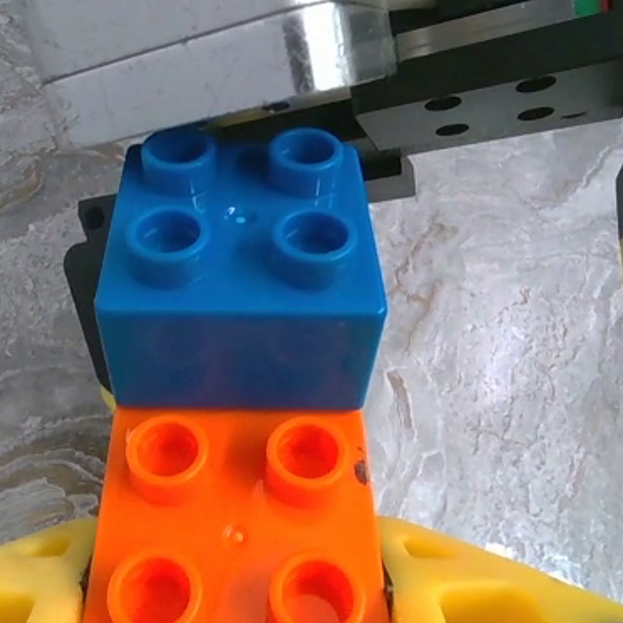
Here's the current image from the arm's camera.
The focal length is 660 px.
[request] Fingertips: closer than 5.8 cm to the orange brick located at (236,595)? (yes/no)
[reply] yes
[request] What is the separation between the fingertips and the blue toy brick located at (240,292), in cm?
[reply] 4.3
